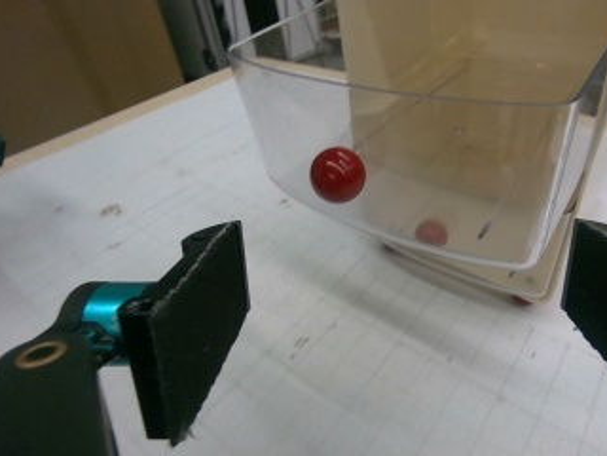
Q1. Find the true width of the red ball knob at (338, 166).
A1. 0.6in

Q2. Guess how far the red ball knob at (338, 166) is from the lens.
A2. 4.8in

